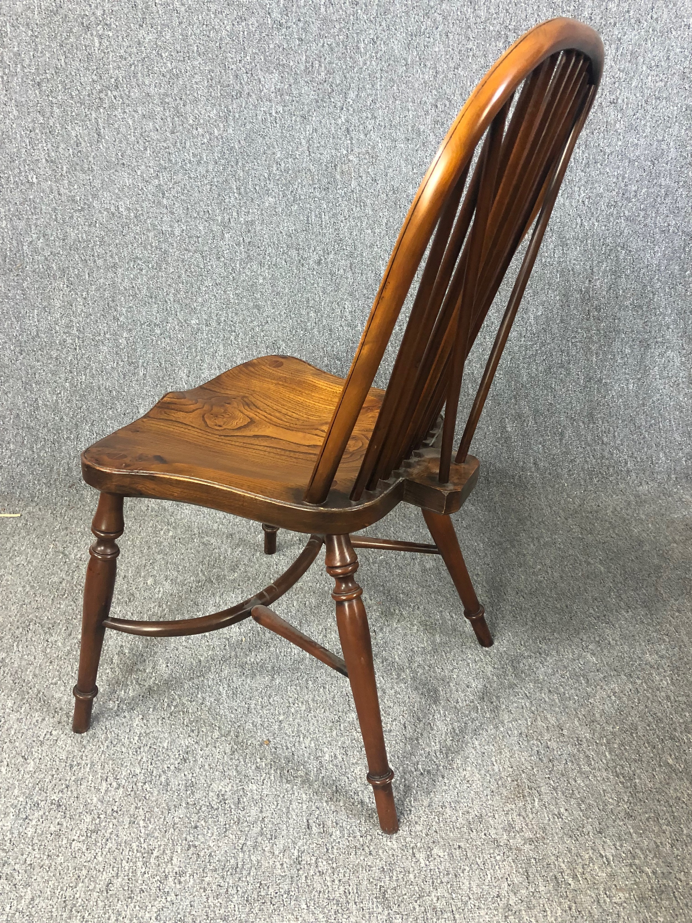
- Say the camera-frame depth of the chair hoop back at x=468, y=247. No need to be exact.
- Its depth is about 123 cm.
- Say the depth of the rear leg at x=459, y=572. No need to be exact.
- Its depth is about 177 cm.
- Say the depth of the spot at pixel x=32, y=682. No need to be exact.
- Its depth is about 176 cm.
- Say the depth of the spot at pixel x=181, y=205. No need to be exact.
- Its depth is about 223 cm.
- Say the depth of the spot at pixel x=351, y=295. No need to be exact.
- Its depth is about 228 cm.
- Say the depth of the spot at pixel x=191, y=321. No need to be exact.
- Its depth is about 231 cm.
